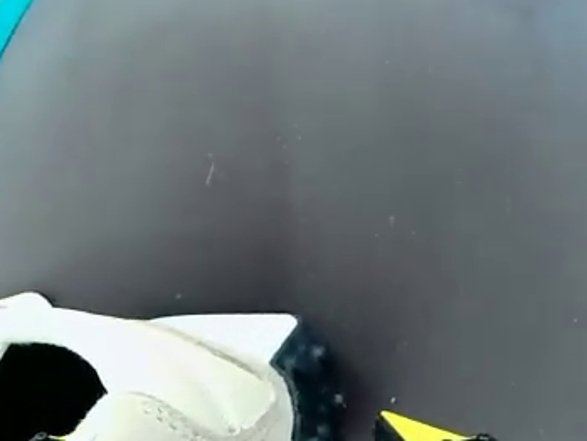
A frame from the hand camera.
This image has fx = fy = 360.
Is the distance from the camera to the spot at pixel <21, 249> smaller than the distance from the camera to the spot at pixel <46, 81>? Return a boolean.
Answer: true
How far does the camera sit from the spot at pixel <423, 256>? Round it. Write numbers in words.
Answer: fifteen centimetres
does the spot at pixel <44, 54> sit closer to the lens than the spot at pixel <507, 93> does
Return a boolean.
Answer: false
